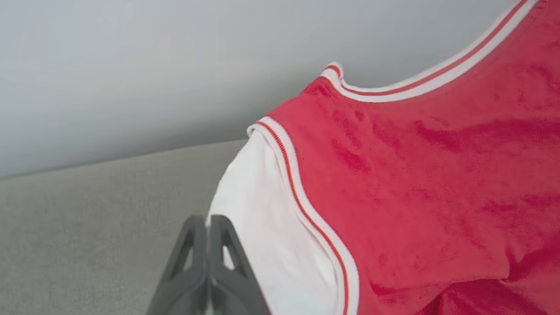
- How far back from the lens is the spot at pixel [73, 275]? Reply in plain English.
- I'd estimate 27.5 cm.
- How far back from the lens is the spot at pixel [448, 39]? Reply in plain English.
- I'd estimate 58.9 cm.
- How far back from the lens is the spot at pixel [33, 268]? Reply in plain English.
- I'd estimate 26.8 cm.
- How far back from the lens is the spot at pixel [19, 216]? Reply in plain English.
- I'd estimate 28.6 cm.
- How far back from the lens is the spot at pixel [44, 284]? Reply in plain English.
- I'd estimate 26.5 cm.
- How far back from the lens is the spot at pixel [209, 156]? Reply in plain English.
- I'd estimate 37.4 cm.
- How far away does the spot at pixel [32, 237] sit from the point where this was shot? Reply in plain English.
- I'd estimate 28.1 cm.
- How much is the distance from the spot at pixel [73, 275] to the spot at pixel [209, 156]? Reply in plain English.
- They're about 18.0 cm apart.
